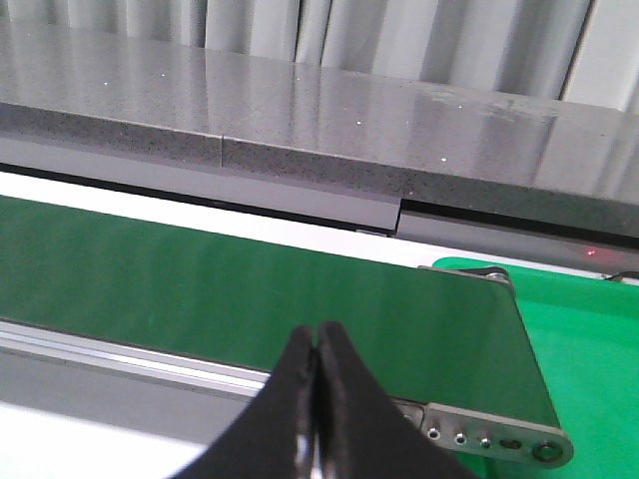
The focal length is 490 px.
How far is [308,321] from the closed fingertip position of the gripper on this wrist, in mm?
219

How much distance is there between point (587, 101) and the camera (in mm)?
1068

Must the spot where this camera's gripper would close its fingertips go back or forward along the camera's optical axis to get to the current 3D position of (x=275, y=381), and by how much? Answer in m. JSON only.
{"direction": "back", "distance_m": 0.031}

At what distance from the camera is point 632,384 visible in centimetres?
41.2

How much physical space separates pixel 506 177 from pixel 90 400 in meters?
0.477

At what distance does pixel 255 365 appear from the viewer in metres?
0.290

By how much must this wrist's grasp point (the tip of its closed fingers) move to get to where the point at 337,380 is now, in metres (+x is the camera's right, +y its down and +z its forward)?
(0.001, -0.005, -0.030)

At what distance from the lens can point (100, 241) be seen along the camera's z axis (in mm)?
392

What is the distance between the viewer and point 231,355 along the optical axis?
295 mm

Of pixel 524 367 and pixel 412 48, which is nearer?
pixel 524 367

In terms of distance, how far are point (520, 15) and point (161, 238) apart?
939 mm

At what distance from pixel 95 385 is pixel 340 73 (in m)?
0.898

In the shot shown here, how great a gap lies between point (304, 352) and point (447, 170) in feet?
1.668

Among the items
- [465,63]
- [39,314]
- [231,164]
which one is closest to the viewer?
[39,314]

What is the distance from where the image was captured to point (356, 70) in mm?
1158

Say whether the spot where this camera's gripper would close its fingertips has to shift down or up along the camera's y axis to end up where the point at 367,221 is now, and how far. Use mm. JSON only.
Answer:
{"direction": "up", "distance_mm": 41}

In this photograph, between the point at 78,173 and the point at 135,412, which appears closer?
the point at 135,412

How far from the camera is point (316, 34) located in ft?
3.618

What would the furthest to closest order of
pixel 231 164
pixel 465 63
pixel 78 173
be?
pixel 465 63 > pixel 78 173 > pixel 231 164

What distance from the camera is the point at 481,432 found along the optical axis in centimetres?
27.2

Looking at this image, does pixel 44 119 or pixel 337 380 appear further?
pixel 44 119

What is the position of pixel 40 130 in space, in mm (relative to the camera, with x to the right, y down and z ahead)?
(-340, -120, 611)

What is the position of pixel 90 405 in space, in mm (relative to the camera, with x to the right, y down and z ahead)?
(-145, 114, 319)

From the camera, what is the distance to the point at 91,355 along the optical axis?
300 mm

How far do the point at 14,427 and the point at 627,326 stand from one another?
0.528 meters

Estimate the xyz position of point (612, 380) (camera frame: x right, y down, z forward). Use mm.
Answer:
(248, 128, 414)

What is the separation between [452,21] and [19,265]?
100.8 cm
